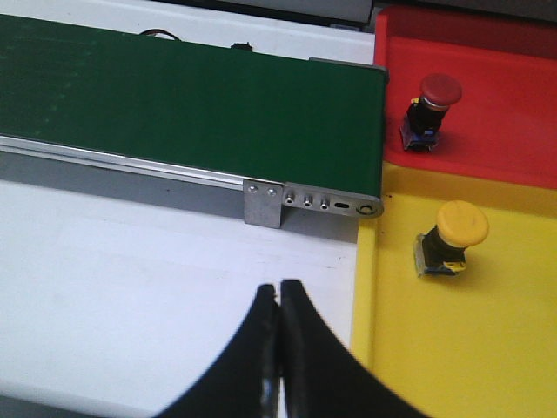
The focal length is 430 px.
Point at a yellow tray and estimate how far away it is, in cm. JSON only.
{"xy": [463, 344], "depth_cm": 34.5}
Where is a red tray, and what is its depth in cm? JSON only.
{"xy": [498, 132], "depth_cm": 47.1}
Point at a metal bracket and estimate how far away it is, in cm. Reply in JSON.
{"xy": [262, 195], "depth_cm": 35.5}
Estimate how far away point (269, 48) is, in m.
0.54
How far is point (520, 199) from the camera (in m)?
0.40
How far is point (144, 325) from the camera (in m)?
0.35
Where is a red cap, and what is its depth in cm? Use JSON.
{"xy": [441, 91], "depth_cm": 39.2}
